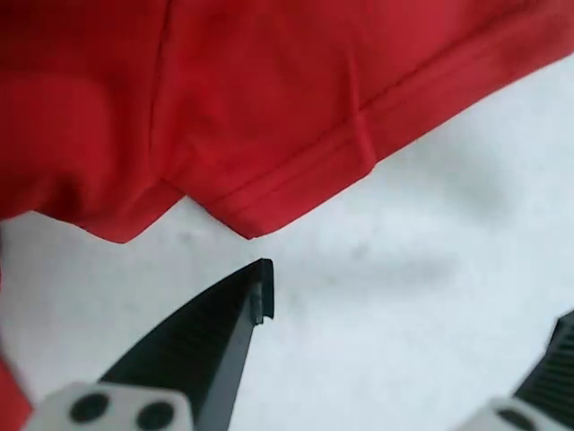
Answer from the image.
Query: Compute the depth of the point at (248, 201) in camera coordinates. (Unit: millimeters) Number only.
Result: 127
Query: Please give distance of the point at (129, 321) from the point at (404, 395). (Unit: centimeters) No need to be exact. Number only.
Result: 11
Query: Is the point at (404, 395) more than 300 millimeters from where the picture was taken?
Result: No.
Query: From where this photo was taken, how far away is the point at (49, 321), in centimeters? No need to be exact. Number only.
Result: 15
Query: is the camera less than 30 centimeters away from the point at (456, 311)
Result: Yes.
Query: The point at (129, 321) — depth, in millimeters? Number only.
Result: 148
